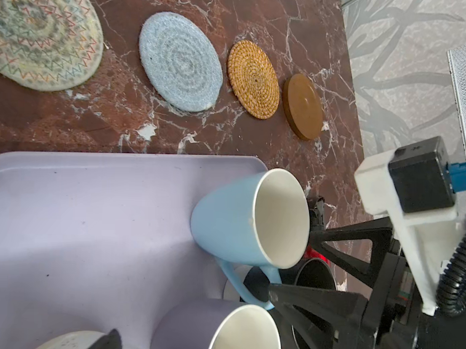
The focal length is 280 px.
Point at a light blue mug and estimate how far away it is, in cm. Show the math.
Position in the image: (230, 218)
Opposite edges: (224, 185), (292, 266)
Span in pixels = sqrt((292 - 224)^2 + (266 - 185)^2) = 106 px
Physical span: about 9.3 cm
Depth = focal length * physical span / span in pixels = 280 * 9.3 / 106 = 24.6 cm
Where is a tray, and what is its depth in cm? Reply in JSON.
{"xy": [65, 222], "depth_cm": 22.1}
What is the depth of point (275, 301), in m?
0.23
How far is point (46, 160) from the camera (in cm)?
21.3
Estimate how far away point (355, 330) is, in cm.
16.7
